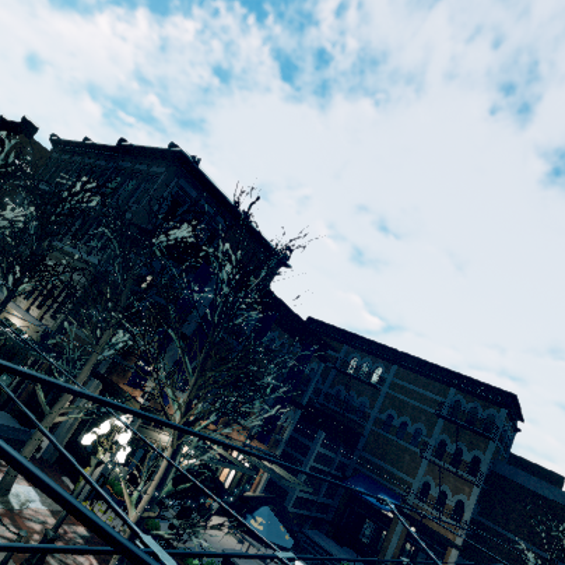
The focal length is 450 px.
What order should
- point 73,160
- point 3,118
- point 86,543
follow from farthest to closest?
point 3,118
point 73,160
point 86,543

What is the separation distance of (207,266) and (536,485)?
73.5 feet

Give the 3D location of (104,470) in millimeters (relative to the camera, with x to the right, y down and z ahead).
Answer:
(-6073, 6388, 16300)

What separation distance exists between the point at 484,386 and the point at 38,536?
23.5 meters

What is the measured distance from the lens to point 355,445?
2884 cm

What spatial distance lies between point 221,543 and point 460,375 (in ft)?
54.7

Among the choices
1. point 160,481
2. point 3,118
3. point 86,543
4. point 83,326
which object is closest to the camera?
point 160,481

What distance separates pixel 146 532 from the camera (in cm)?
1035

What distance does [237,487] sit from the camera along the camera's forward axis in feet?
79.6

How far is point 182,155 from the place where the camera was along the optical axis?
22604 millimetres

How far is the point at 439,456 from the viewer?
87.6ft

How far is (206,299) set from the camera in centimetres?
1771

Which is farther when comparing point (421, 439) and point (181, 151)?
point (421, 439)

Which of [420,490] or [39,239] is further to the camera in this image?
[420,490]

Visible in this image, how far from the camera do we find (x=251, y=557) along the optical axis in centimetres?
290

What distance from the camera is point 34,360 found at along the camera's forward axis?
2077 centimetres

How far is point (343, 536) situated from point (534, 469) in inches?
538

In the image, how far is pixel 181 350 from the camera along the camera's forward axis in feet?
35.4

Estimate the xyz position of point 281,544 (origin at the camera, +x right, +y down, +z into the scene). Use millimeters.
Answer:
(37, 8459, 15325)

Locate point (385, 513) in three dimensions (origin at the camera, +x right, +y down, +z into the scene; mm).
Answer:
(6045, 13276, 26807)

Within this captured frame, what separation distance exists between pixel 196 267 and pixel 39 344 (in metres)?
7.41

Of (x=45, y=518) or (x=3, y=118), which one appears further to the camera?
(x=3, y=118)

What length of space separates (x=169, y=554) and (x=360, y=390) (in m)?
29.6
